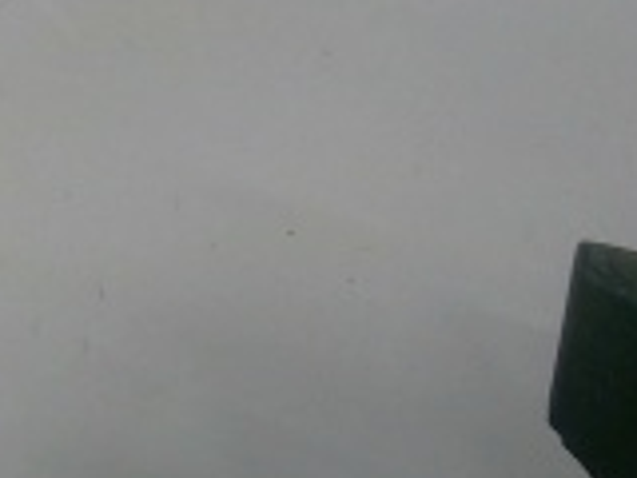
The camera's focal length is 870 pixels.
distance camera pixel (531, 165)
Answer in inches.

6.4 inches

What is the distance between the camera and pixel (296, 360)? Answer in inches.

5.5 inches

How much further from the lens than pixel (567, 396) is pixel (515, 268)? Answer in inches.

2.0 inches

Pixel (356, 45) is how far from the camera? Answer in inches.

7.4 inches

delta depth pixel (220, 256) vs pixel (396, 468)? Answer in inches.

1.0 inches

